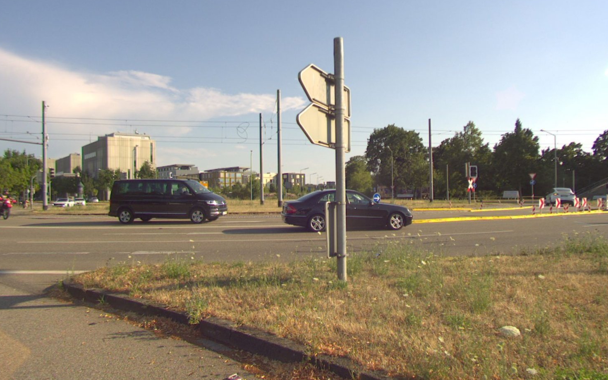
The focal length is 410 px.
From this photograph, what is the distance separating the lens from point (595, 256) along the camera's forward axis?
7220 mm

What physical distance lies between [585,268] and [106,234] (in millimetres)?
13317

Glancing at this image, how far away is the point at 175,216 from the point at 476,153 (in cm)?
6215

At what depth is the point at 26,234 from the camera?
1443 centimetres

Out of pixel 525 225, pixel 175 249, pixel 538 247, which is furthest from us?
pixel 525 225

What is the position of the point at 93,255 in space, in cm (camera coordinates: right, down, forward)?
(-482, 145, 950)

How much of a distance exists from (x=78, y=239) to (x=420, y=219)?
12764 mm

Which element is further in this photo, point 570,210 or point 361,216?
point 570,210

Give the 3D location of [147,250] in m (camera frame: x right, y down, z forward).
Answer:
(-3.82, 1.43, 10.12)

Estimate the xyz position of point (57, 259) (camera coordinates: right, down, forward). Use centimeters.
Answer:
(-536, 147, 902)

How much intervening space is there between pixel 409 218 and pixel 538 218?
19.6ft

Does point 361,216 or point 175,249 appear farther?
point 361,216

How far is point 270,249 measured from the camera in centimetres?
1016

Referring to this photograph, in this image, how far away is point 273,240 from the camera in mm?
11704

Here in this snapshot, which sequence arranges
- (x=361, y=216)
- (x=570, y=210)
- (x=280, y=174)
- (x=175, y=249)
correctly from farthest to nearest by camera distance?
(x=280, y=174), (x=570, y=210), (x=361, y=216), (x=175, y=249)

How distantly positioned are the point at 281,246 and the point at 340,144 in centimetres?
537

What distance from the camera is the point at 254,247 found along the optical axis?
10470 mm

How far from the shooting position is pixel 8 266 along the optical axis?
326 inches

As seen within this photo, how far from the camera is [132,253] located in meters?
9.55

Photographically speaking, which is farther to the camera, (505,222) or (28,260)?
(505,222)

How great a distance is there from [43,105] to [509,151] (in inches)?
2379

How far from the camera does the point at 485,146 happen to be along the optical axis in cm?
6779

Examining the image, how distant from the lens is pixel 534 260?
7.15 m
